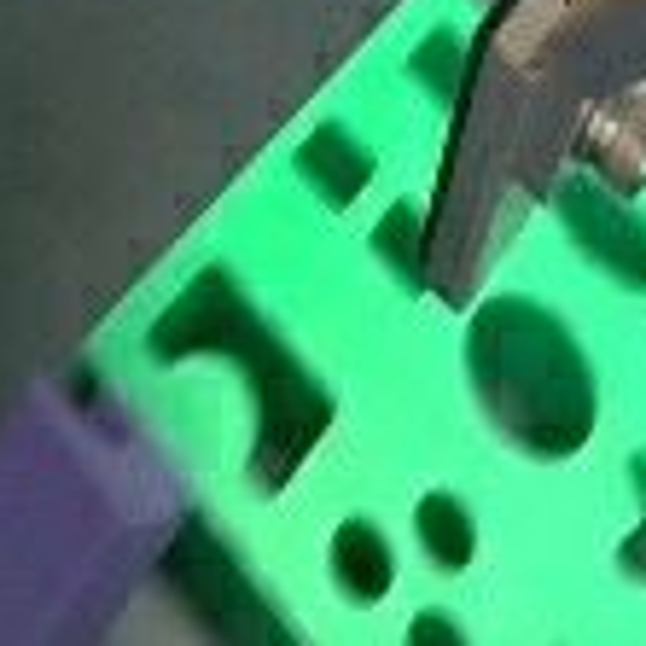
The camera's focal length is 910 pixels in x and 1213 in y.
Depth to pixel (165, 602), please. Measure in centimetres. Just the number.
33.2
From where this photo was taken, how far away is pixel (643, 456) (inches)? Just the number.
14.1
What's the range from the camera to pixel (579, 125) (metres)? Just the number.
0.115
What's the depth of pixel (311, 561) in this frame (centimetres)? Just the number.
30.1
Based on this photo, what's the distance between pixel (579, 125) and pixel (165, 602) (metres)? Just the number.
0.253
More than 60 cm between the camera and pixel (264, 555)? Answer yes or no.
No
